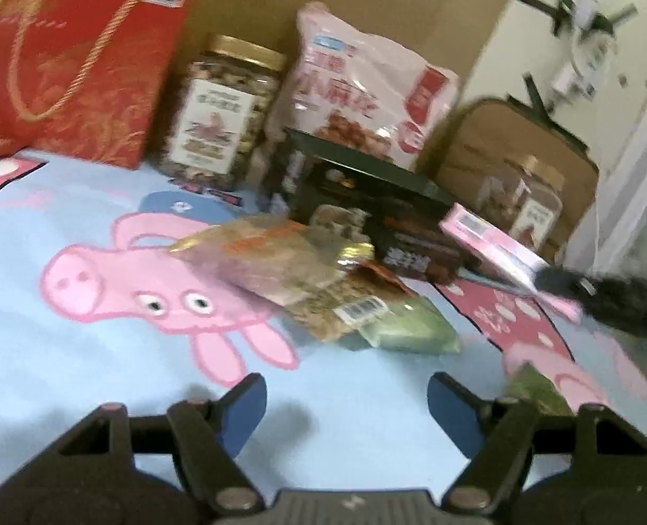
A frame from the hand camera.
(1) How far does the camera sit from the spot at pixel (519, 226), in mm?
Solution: ~444mm
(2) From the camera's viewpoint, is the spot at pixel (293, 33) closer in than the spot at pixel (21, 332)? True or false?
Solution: false
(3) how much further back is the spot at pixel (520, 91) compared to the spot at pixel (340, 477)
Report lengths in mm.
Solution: ~362mm
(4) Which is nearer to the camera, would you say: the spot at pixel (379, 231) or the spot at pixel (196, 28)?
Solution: the spot at pixel (379, 231)
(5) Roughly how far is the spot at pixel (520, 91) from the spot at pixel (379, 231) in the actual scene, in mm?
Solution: ~397mm
